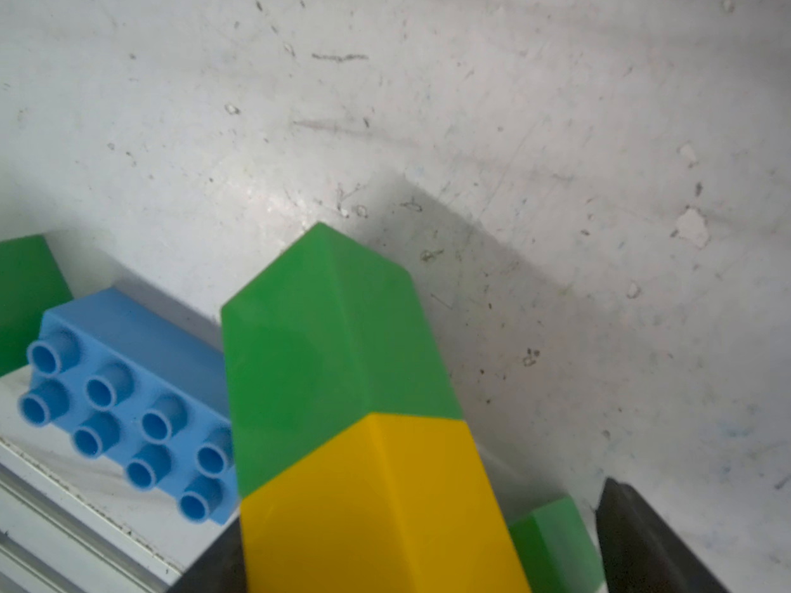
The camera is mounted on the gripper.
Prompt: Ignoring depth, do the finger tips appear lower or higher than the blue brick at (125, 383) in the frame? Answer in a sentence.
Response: The finger tips are lower in the frame.

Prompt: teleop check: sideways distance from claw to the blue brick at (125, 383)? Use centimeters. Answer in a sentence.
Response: Compared with the fingertips, the blue brick at (125, 383) sits off to the side by 8.2 cm left.

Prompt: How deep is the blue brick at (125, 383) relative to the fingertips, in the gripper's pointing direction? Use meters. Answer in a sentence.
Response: Counting only the direction the gripper points, the blue brick at (125, 383) is ahead of the jaw tips by 0.020 m.

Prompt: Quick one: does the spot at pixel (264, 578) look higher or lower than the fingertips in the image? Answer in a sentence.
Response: The spot at pixel (264, 578) is lower in the image.

